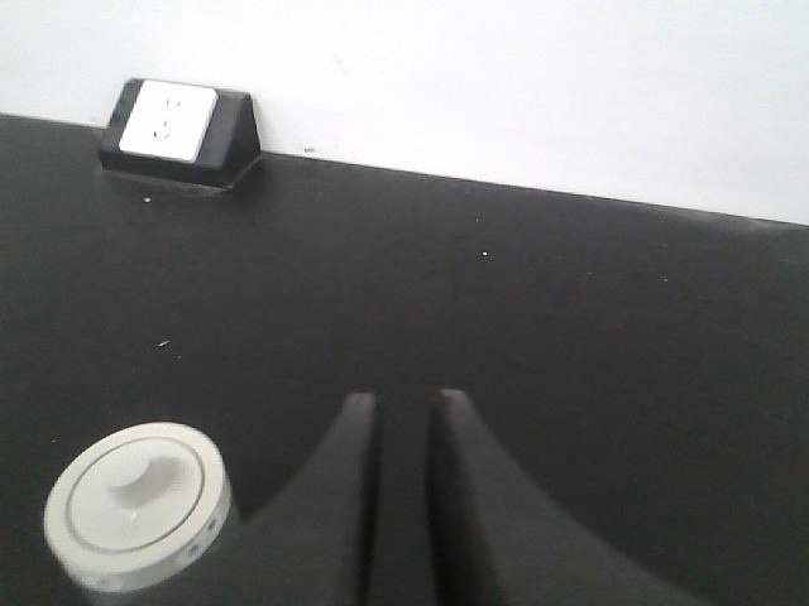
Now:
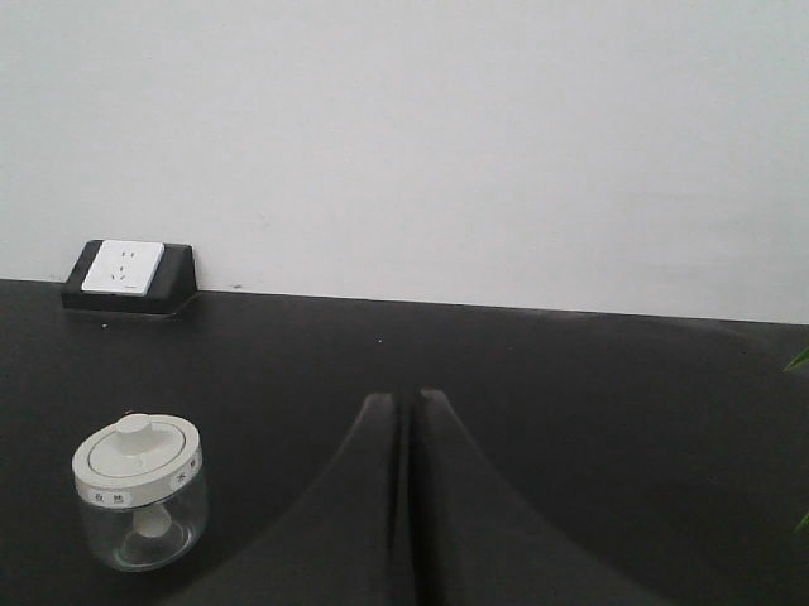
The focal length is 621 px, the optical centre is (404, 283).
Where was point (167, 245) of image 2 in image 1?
[221, 92]
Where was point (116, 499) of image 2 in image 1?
[102, 583]
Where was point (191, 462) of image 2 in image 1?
[209, 525]
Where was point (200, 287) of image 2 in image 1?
[264, 147]
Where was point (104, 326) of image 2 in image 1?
[146, 200]
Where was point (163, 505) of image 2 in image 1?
[168, 585]
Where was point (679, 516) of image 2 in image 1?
out of view
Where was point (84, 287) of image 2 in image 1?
[122, 145]
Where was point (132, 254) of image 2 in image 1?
[178, 103]
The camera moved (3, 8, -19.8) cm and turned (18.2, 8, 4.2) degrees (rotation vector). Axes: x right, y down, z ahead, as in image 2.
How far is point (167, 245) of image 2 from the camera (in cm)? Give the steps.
Match in image 1: (221, 92)
Lens distortion: small
Without the rotation = (221, 92) rotated by (-18.2, -8, -4.2) degrees = (125, 308)
Parallax in y = 308 − 245 = 63 px
Pixels from centre = 308 − 283 = 25 px
Depth = (focal length × move down − pixels from centre × move ahead) ÷ parallax = (621 × 8 − 25 × (-19.8)) ÷ 63 = (4968 − (-495)) ÷ 63 = 5463 ÷ 63 = 86.7 cm
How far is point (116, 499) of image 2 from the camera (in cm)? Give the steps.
Match in image 1: (102, 583)
Lens distortion: small
Without the rotation = (102, 583) rotated by (-18.2, -8, -4.2) degrees = (-79, 971)
Parallax in y = 971 − 499 = 472 px
Pixels from centre = 971 − 283 = 688 px
Depth = (focal length × move down − pixels from centre × move ahead) ÷ parallax = (621 × 8 − 688 × (-19.8)) ÷ 472 = (4968 − (-13622.4)) ÷ 472 = 18590.4 ÷ 472 = 39.4 cm
